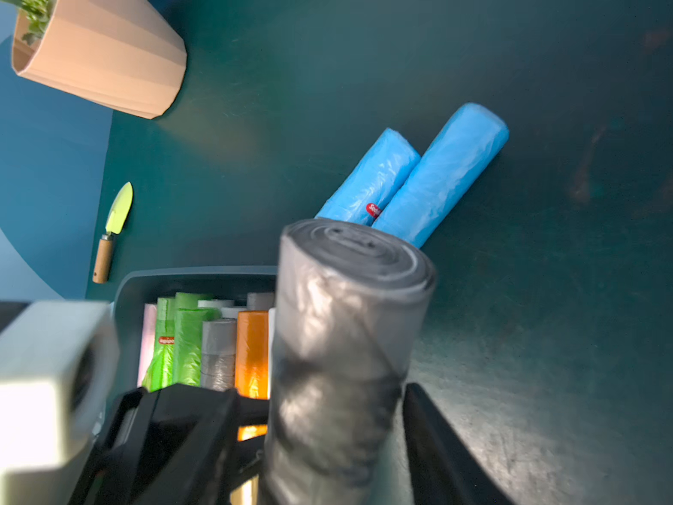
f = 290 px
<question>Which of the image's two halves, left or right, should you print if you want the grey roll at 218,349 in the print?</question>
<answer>left</answer>
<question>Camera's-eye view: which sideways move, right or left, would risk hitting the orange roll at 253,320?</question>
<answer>left</answer>
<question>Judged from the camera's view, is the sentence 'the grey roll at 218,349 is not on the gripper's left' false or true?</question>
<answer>false</answer>
